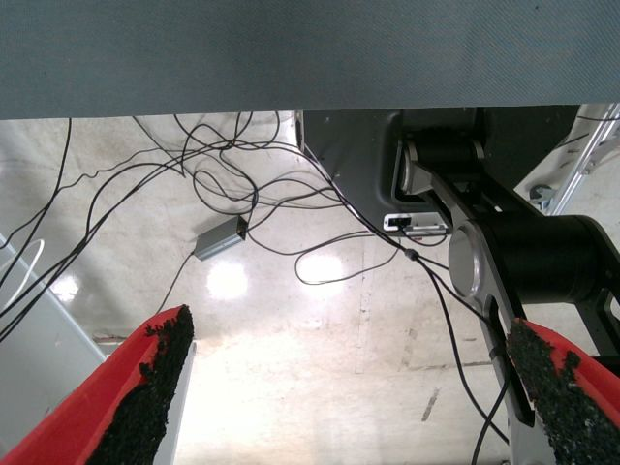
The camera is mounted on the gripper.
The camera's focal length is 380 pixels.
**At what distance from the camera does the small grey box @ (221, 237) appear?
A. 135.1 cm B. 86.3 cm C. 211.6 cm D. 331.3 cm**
A. 135.1 cm

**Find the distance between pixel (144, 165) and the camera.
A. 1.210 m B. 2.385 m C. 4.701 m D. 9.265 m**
A. 1.210 m

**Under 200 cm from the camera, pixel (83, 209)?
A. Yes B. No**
A. Yes

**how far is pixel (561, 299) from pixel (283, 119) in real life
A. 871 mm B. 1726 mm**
A. 871 mm

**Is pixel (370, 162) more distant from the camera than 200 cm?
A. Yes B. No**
B. No

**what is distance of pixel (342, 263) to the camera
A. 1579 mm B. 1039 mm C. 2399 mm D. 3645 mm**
A. 1579 mm

